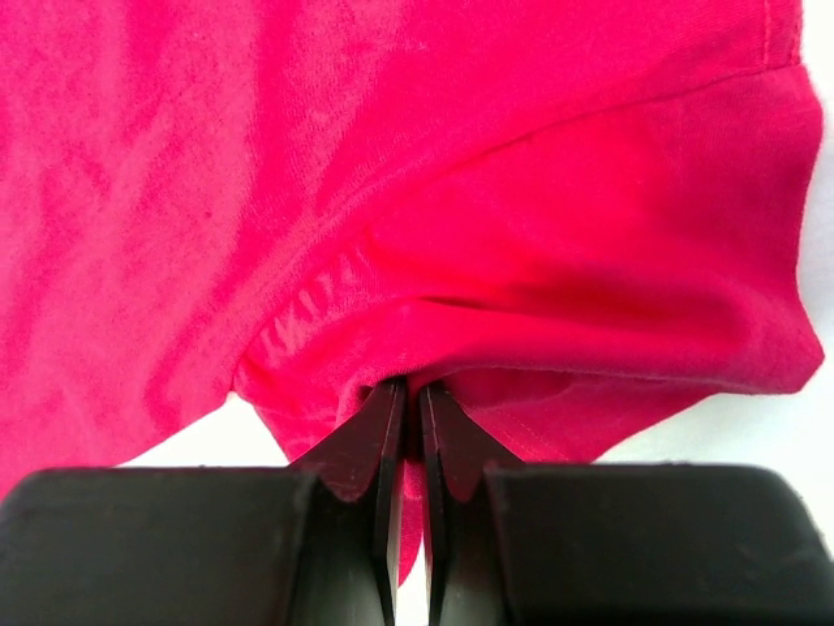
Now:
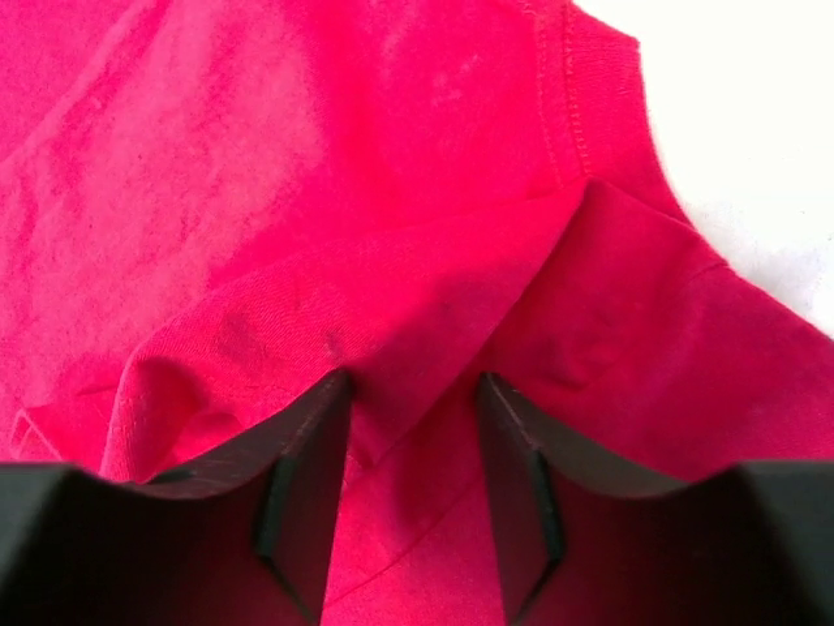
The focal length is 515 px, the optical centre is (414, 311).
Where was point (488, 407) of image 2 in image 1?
on the gripper
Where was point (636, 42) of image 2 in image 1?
out of view
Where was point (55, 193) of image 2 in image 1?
out of view
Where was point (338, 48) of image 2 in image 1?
out of view
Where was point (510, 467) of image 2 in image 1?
on the gripper
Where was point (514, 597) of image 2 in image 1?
on the gripper
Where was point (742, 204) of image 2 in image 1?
out of view
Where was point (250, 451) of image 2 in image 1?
on the gripper
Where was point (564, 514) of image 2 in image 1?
on the gripper
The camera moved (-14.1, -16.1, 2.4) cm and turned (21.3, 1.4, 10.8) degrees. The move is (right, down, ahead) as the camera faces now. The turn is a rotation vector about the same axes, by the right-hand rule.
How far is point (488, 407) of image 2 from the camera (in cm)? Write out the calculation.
In image 1: it moves with the camera, so can't triangulate
Estimated depth ≈ 11.1 cm
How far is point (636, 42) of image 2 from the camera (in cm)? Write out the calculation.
In image 1: out of view, so can't triangulate
Estimated depth ≈ 13.9 cm
